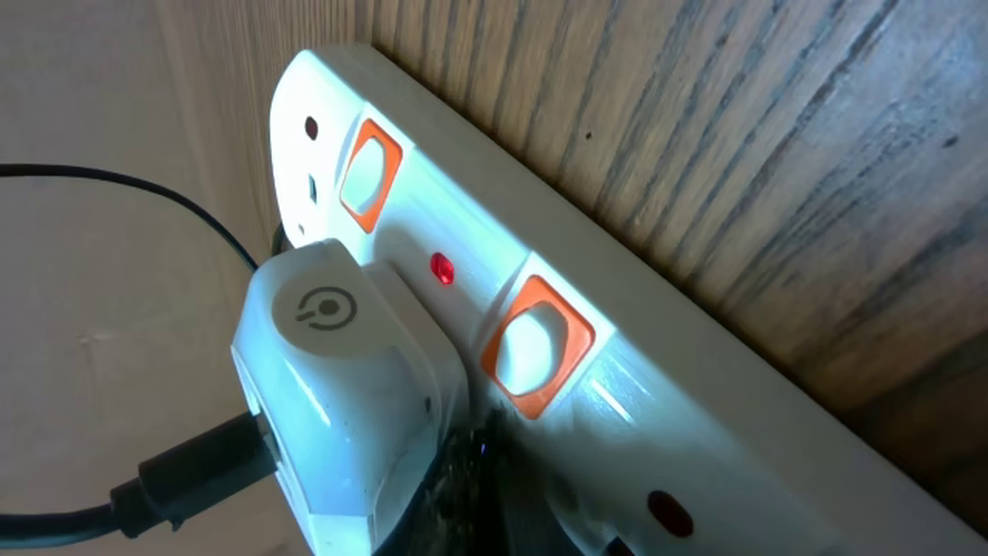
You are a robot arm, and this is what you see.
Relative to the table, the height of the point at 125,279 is 0.065 meters.
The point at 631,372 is 0.020 meters above the table.
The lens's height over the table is 0.073 meters.
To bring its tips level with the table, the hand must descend 0.030 meters.
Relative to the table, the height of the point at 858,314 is 0.000 meters.
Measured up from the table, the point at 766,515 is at 0.020 meters.
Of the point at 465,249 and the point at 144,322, the point at 465,249 is lower.
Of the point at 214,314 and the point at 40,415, the point at 214,314 is lower.
